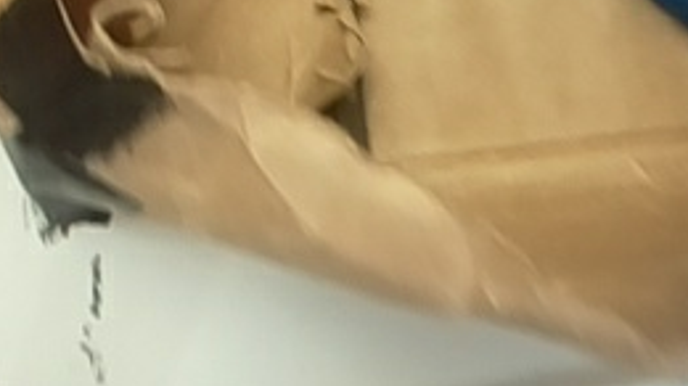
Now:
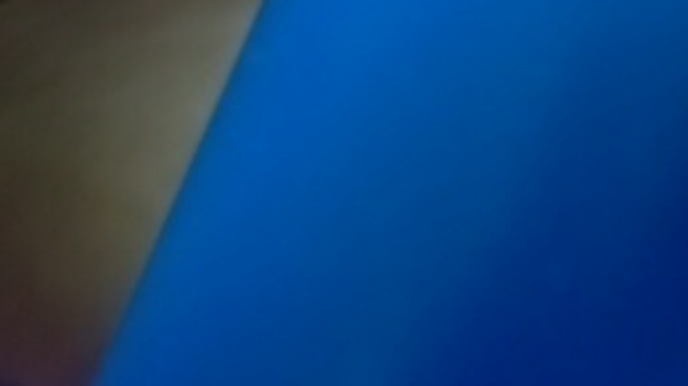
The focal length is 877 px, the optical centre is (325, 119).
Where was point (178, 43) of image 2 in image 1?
out of view
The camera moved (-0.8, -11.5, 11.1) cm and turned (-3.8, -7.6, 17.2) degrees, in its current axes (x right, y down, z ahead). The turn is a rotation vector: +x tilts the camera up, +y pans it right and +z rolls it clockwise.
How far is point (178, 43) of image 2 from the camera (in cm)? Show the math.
Same point in image 1: out of view, so can't triangulate
Estimated depth ≈ 14.0 cm
